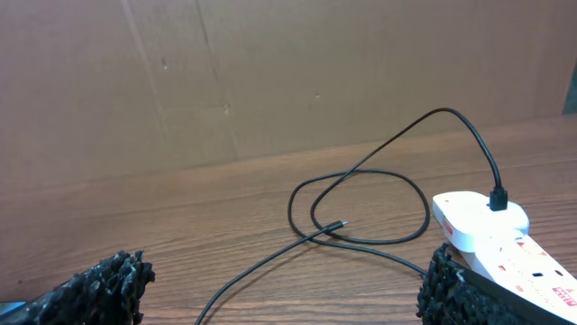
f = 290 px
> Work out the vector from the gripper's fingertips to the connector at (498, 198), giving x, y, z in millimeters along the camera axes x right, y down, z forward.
[199, 0, 176]
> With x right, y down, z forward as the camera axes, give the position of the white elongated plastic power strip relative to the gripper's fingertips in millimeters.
[182, 31, 170]
